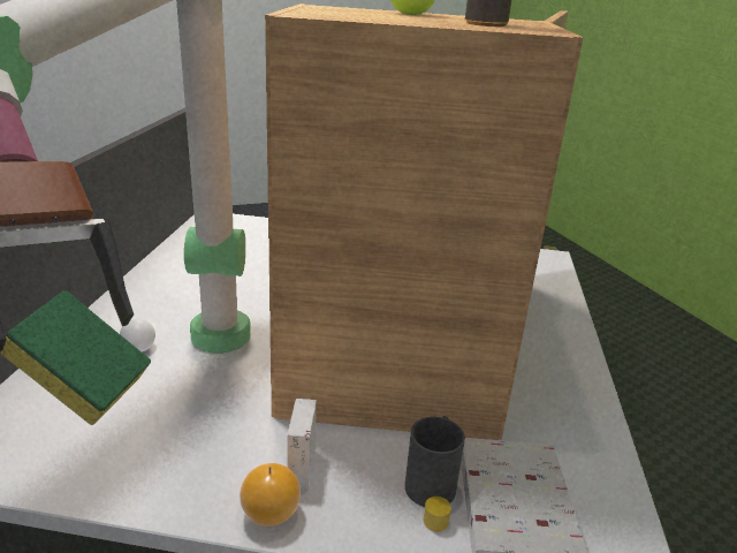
* **the cap @ (437, 514) depth value (mm):** 766
* **the box @ (302, 440) depth estimate (mm):** 787
* **farther from lens, the ball @ (139, 333) or the mug @ (432, 466):** ball
* **true distance the cap @ (437, 514) to the mug @ (432, 466) (mm):** 58
* **the spot at (273, 407) camera distance (mm):** 943
* **the ball @ (139, 333) to the box @ (302, 440) straight line (mm):** 418
* **closest to lens, the spot at (247, 224) or the spot at (531, 154):** spot at (531, 154)
* **farther item, the spot at (605, 424) vs the spot at (306, 421):** spot at (605, 424)
